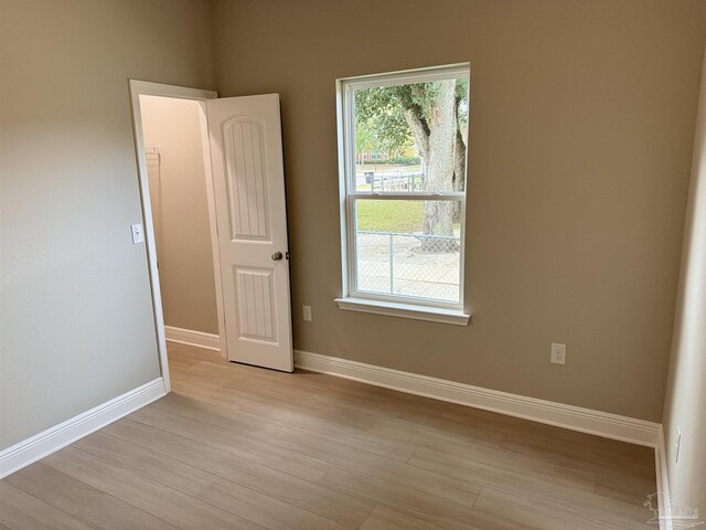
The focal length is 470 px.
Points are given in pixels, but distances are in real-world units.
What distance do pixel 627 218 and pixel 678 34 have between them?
2.72 feet

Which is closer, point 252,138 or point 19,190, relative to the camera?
point 19,190

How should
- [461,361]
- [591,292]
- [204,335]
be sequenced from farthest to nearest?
[204,335] > [461,361] > [591,292]

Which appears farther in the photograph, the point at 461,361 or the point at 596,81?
the point at 461,361

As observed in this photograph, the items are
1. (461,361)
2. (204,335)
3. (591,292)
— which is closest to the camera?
(591,292)

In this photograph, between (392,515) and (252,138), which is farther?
(252,138)

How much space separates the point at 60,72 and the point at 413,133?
1957 mm

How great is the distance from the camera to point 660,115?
2193 millimetres

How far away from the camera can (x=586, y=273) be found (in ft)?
8.19

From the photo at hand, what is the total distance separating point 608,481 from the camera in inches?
88.7

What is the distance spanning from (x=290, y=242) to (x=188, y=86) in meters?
1.26

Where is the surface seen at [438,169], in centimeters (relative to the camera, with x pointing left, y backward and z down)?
(-51, -285, -57)

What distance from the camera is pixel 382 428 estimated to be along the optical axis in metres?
2.75

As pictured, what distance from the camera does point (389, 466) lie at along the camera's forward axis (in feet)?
7.91

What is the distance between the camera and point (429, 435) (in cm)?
267

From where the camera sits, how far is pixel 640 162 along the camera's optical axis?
2.27m

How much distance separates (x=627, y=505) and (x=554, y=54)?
2137mm

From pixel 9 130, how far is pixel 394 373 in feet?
8.37

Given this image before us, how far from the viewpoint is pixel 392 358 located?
3.19 meters

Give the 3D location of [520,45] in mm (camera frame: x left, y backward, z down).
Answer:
(-857, -2434, -1123)

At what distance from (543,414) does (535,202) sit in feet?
4.04

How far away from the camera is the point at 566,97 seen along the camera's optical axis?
7.80ft

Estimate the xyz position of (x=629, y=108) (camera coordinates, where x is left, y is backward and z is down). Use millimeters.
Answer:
(-1311, -2252, -741)
